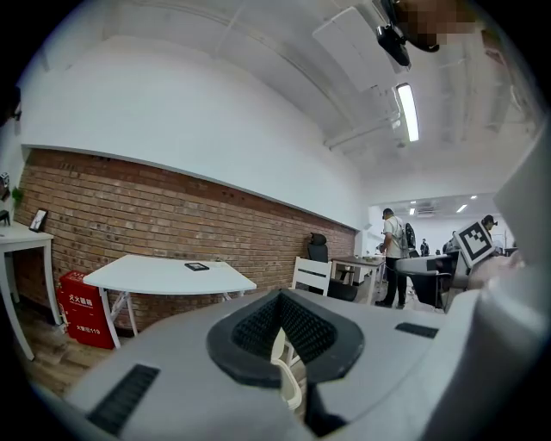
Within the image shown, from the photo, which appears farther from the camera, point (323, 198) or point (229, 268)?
point (323, 198)

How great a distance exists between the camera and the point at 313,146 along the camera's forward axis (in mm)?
1808

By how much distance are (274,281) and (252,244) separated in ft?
1.717

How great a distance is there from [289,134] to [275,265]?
164.1 cm

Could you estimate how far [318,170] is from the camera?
1819 mm

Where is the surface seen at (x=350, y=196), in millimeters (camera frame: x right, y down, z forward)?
(1593, -540, 2548)

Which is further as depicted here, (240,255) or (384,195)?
(384,195)

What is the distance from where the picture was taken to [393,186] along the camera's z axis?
239.6 centimetres

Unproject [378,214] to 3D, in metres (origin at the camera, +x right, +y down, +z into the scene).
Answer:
(3.785, -0.293, 4.116)

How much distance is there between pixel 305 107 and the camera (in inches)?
65.05

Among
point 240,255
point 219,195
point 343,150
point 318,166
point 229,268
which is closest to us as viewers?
point 229,268

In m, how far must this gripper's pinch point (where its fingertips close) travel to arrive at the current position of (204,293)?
0.535

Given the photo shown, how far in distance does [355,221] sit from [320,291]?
1937mm

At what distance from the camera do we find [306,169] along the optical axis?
165.5 centimetres

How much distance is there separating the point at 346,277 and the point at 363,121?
3.256 meters

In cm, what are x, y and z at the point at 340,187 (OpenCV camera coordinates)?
(119.8, -65.1, 225.6)

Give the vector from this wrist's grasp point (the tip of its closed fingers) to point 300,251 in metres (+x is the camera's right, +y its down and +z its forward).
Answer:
(0.316, 0.351, 1.590)

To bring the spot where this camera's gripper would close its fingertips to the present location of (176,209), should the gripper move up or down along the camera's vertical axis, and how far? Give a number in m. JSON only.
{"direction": "up", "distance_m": 0.149}

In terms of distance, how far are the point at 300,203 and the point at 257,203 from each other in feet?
1.757

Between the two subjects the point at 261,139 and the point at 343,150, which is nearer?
the point at 261,139

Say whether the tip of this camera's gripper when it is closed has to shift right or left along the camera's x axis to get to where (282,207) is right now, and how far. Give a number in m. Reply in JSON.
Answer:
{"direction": "right", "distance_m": 0.065}

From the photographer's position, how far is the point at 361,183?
306.7 cm

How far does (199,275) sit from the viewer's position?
644 mm

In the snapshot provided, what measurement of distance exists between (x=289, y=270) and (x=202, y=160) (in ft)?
4.887

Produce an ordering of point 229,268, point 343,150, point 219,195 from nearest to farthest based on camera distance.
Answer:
point 229,268 < point 219,195 < point 343,150

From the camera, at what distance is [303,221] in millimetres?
1760

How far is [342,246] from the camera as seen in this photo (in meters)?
2.471
